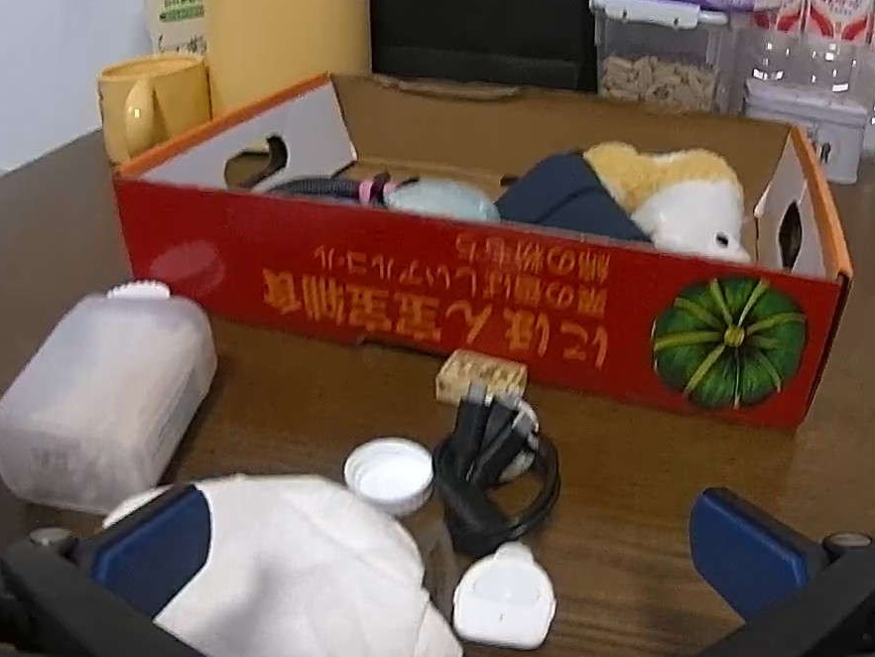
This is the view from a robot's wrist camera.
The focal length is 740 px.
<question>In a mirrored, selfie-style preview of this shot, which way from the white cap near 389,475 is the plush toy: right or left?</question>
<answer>Left</answer>
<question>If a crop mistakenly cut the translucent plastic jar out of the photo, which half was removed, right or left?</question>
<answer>Left</answer>
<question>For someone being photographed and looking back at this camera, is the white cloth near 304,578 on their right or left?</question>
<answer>Right</answer>
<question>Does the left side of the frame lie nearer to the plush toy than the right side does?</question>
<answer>No</answer>
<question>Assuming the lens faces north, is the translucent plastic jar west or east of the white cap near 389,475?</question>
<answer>West</answer>
